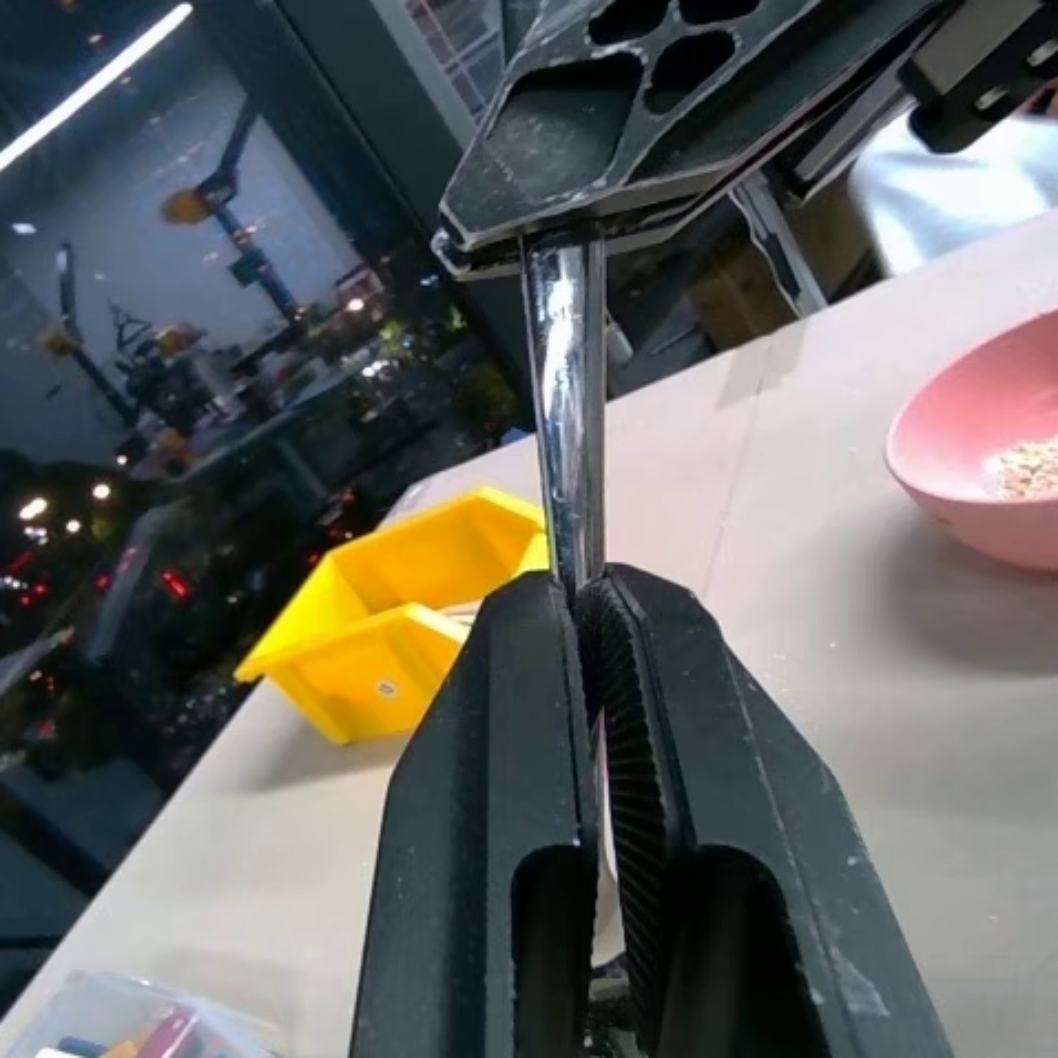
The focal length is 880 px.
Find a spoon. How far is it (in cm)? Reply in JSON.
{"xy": [565, 430], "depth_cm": 9.8}
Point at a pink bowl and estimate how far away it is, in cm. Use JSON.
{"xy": [1050, 459], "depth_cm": 32.6}
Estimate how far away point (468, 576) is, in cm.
54.0
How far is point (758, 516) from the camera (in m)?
0.434
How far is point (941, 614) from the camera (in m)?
0.310
